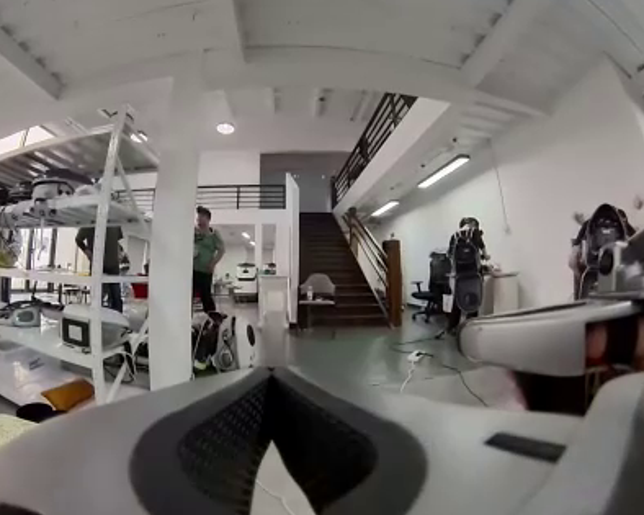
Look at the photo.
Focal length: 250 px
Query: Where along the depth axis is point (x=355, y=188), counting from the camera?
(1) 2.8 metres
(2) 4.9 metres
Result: 2
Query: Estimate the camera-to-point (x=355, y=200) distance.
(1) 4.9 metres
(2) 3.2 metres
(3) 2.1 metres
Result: 1
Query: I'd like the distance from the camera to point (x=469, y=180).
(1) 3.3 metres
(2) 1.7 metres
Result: 1
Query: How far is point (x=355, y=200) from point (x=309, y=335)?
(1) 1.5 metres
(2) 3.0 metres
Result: 2
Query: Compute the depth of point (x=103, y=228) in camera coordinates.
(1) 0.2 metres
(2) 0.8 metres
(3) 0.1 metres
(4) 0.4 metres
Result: 2
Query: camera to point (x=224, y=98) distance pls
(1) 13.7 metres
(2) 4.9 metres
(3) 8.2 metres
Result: 2
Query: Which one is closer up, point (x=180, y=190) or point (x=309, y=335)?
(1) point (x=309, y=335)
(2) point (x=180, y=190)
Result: 2
